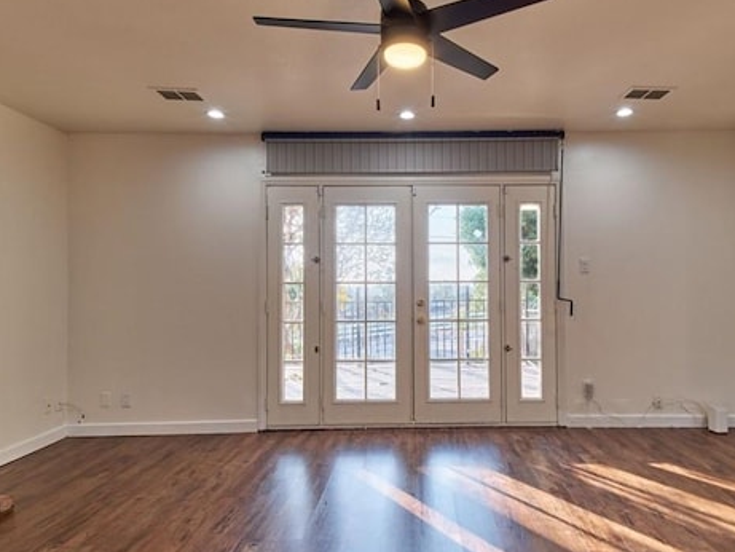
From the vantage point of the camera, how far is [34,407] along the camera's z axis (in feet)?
14.6

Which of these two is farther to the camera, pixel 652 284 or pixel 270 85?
pixel 652 284

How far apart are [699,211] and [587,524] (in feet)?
9.97

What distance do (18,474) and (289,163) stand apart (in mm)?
2972

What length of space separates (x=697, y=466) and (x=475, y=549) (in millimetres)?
1981

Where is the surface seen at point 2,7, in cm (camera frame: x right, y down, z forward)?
(-169, -125, 264)

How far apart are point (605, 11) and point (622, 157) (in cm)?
232

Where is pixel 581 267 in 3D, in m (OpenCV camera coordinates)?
(1.88, -0.08, 4.53)

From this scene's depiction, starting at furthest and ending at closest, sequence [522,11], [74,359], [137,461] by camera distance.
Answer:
[74,359] → [137,461] → [522,11]

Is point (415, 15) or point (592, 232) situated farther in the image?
point (592, 232)

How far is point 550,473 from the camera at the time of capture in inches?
137

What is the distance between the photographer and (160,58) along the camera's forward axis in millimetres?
3165

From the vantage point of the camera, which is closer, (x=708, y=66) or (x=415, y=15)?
(x=415, y=15)

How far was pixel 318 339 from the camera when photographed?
186 inches

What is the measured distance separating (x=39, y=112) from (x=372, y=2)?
3.05 meters

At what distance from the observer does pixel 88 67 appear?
333 cm

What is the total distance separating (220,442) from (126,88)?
8.97ft

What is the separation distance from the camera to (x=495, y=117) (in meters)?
4.16

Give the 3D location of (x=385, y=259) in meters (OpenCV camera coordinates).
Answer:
(0.17, -0.15, 4.70)

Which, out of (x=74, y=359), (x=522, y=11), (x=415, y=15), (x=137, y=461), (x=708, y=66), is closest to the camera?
(x=415, y=15)

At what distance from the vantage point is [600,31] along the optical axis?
2.65m

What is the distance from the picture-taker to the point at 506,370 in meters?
4.59

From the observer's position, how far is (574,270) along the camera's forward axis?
4532 mm
